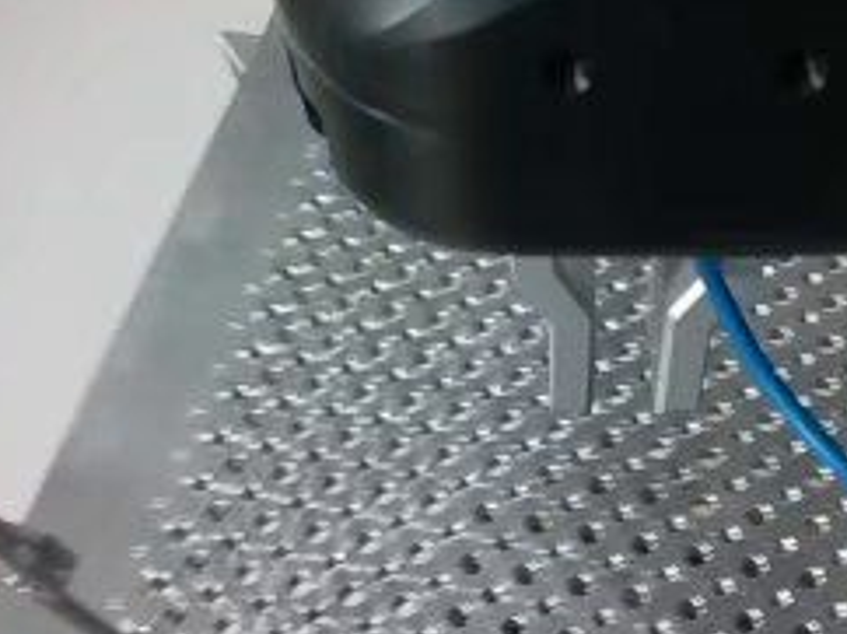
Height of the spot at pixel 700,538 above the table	0.0 cm.
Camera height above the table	37.1 cm.
